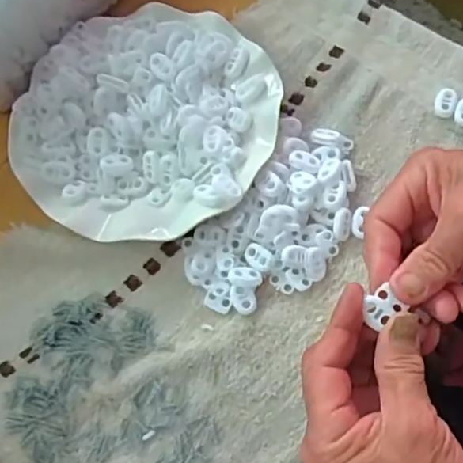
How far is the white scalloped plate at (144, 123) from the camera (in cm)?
40.5
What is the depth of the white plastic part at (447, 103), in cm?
41.8
